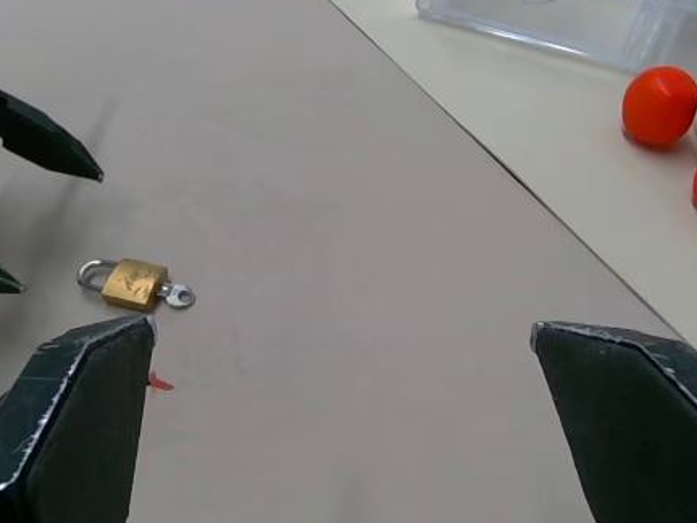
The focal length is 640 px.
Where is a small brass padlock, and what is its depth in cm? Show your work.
Position in the image: (133, 284)
Edges: (77, 273), (194, 297)
Size in pixels = √((194 - 77)² + (297 - 273)²) = 119 px
Physical size ≈ 5.7 cm
Distance = focal length · physical size / size in pixels = 640 · 5.7 / 119 = 30.7 cm
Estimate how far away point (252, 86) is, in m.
0.406
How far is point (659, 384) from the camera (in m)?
0.071
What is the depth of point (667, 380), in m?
0.070
